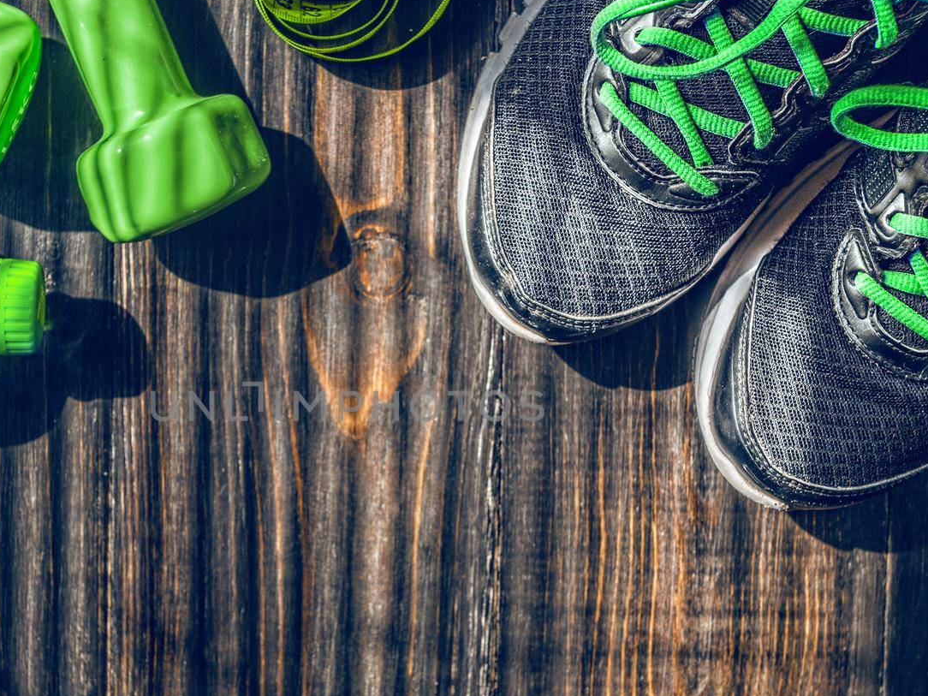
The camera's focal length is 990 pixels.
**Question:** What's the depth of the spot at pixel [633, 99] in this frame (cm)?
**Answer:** Depth: 29.8 cm.

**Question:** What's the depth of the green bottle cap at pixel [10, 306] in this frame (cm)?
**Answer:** Depth: 30.1 cm.

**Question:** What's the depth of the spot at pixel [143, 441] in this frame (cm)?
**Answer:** Depth: 33.9 cm.

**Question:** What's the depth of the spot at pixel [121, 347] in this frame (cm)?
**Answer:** Depth: 33.8 cm.

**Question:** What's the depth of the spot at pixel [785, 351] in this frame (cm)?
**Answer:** Depth: 30.7 cm.

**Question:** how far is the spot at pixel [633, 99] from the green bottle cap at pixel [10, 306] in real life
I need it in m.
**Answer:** 0.198 m

